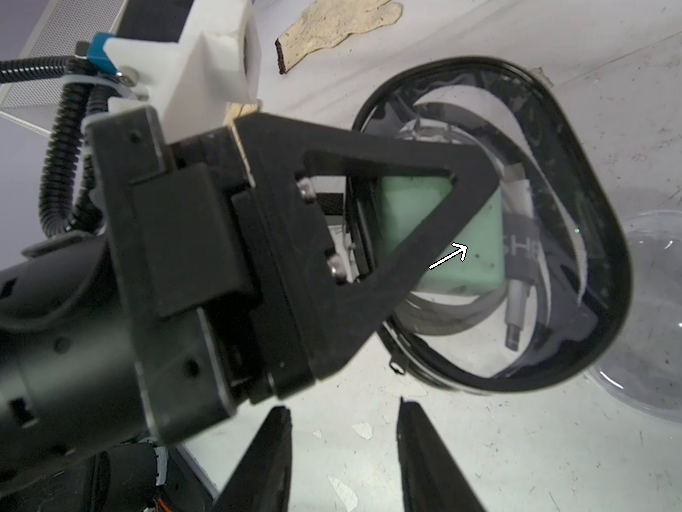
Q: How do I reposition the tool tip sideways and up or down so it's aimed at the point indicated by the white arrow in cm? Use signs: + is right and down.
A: [3.9, -3.5]
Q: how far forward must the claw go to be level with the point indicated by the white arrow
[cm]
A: 3.1
